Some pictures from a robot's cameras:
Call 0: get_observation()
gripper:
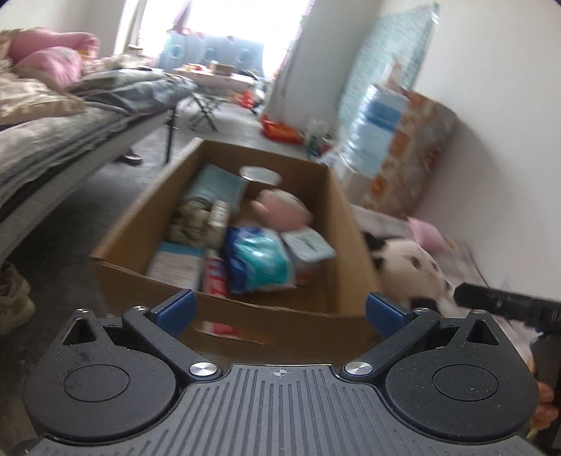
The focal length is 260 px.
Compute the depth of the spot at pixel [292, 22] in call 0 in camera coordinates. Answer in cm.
278.6 cm.
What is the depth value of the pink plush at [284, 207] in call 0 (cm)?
44.2 cm.
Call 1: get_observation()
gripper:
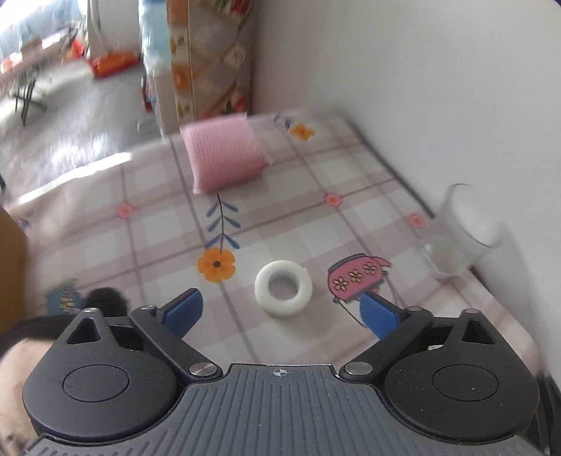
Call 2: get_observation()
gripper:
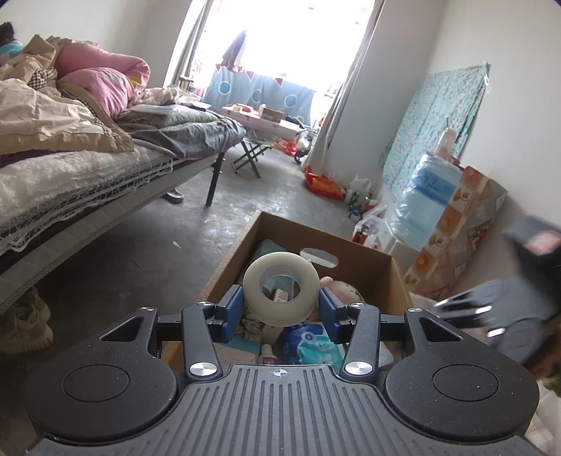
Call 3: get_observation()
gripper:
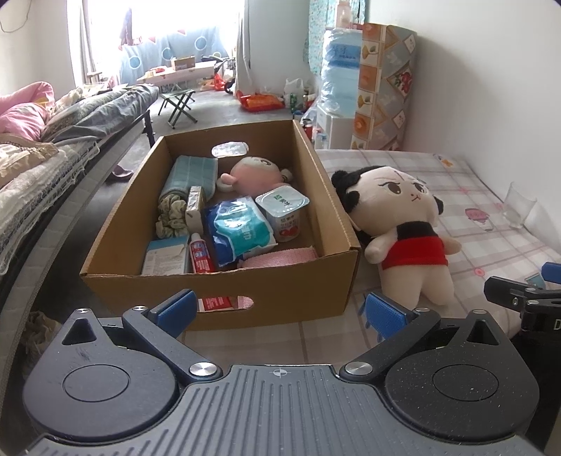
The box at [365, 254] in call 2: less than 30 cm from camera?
Nope.
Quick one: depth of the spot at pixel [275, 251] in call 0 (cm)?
36.4 cm.
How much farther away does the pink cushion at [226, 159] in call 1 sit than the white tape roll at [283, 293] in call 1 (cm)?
4.0 cm.
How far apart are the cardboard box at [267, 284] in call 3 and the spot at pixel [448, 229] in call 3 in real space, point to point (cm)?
36.1 cm.
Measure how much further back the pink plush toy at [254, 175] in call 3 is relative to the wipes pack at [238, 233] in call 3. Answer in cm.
9.0 cm.
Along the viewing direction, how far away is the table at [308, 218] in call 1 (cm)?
27.2 cm.
